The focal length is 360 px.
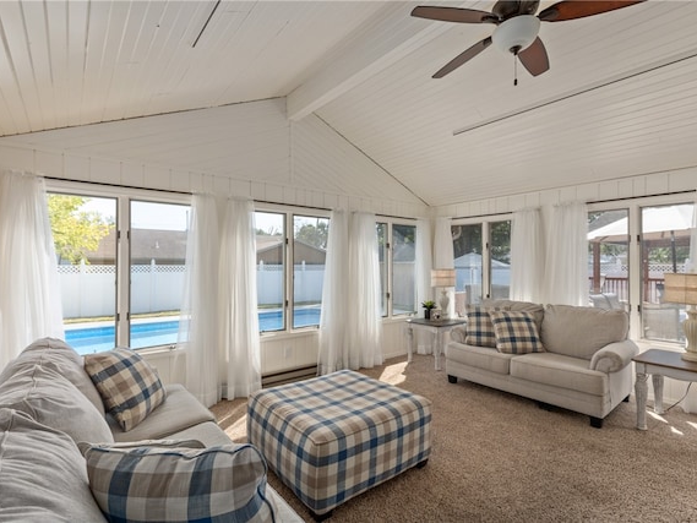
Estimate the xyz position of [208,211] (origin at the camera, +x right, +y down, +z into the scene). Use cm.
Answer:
(-146, -53, 376)

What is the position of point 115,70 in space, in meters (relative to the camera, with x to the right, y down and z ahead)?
(-1.54, -1.27, 2.38)

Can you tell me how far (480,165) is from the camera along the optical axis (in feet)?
15.3

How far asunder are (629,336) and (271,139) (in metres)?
4.67

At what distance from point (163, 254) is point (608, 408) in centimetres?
446

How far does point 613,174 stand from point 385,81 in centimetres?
279

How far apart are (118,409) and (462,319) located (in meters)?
4.63

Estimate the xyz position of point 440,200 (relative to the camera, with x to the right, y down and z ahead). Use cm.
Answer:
(147, -98, 581)

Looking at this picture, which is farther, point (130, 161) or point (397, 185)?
point (397, 185)

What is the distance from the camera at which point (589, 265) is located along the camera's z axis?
439 cm

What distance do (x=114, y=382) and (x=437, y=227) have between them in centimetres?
497

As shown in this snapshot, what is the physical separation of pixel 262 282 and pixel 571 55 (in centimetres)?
374

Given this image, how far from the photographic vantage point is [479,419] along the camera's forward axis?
3330mm

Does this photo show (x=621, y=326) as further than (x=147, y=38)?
Yes

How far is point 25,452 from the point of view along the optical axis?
0.91 m

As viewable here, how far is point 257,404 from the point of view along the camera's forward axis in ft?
8.27

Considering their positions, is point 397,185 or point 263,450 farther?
point 397,185

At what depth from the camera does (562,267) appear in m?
4.46

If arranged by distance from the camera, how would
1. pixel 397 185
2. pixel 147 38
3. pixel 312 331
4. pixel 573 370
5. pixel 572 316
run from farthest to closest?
pixel 397 185 → pixel 312 331 → pixel 572 316 → pixel 573 370 → pixel 147 38

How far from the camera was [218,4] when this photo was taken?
6.62ft

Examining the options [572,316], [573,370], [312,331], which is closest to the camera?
[573,370]

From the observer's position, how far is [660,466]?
102 inches

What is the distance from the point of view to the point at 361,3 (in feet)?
8.67
